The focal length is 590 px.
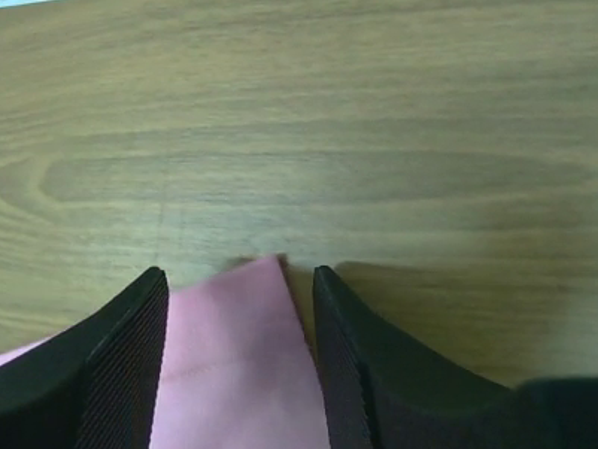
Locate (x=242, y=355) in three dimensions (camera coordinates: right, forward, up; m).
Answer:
(-0.016, 0.162, -0.036)

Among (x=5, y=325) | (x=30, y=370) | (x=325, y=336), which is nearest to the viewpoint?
(x=30, y=370)

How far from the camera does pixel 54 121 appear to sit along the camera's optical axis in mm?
186

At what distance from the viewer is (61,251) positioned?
0.604ft

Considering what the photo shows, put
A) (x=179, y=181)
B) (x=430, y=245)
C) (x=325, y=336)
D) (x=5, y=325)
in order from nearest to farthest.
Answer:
(x=325, y=336), (x=430, y=245), (x=179, y=181), (x=5, y=325)

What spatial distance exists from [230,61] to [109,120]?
0.044 meters

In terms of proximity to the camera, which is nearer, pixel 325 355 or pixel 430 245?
pixel 325 355

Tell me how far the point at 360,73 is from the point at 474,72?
1.10 inches

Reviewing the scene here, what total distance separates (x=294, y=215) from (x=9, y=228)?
10.2 cm

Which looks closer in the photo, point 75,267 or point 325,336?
point 325,336

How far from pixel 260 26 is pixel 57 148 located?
0.078 meters

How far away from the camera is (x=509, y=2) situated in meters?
0.139

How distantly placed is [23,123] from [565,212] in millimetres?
165

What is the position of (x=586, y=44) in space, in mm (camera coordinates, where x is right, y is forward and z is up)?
(64, 133, 40)

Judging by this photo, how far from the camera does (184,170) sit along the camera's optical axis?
0.553 feet

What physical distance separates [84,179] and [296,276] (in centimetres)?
7.6

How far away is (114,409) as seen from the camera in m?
0.095

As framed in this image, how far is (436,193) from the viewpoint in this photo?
0.145m

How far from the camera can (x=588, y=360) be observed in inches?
5.27

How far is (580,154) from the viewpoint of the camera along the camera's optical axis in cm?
13.4

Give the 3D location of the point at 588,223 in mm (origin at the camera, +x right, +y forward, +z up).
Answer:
(63, 134, 0)

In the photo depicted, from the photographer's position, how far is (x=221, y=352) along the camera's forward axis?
0.164m

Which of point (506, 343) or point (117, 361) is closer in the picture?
point (117, 361)
